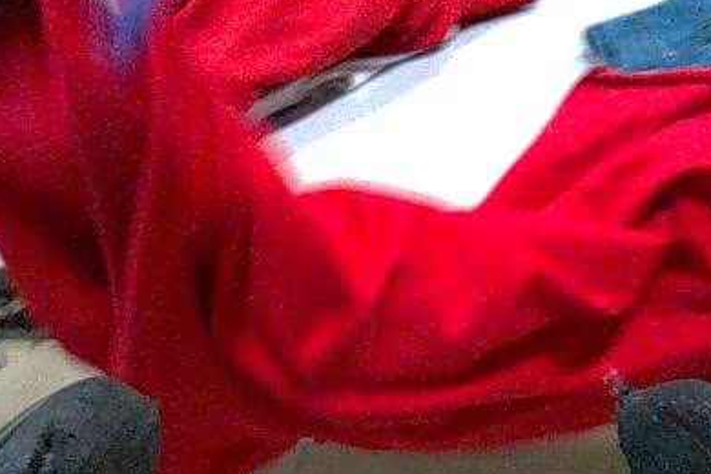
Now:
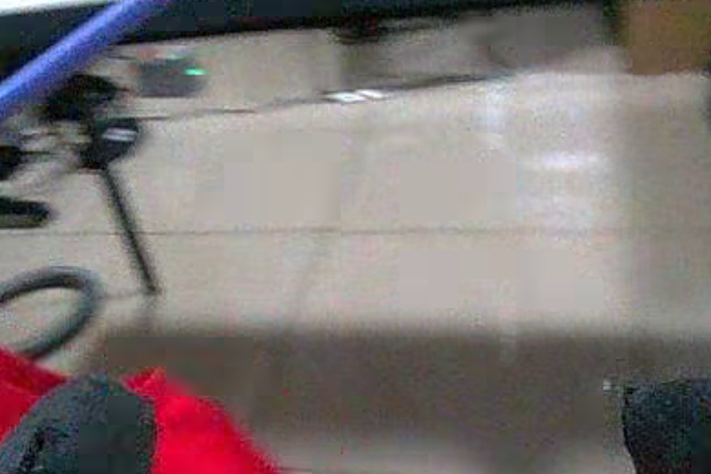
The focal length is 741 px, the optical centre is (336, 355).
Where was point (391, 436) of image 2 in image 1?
out of view
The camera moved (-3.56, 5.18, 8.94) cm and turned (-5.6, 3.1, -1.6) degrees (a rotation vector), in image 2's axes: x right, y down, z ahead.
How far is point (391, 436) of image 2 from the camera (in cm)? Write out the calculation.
In image 1: out of view, so can't triangulate
Estimated depth ≈ 102.0 cm
